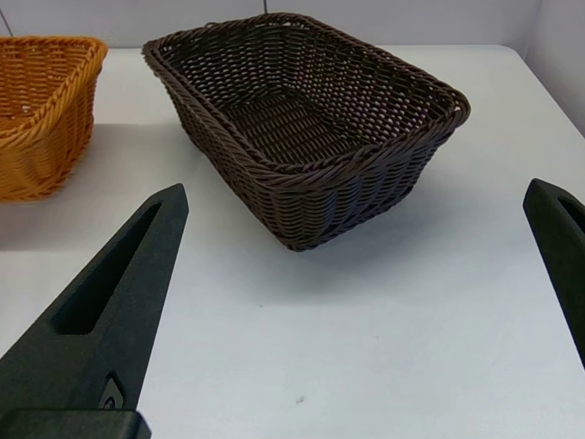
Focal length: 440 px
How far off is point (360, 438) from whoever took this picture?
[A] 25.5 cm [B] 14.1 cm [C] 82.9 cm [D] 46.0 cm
A
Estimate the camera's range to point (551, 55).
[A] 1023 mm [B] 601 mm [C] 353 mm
B
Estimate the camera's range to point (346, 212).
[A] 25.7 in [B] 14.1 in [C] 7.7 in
B
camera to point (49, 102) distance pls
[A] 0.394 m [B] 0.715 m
A
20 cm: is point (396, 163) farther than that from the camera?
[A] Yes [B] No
A
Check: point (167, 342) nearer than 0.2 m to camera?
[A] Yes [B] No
B
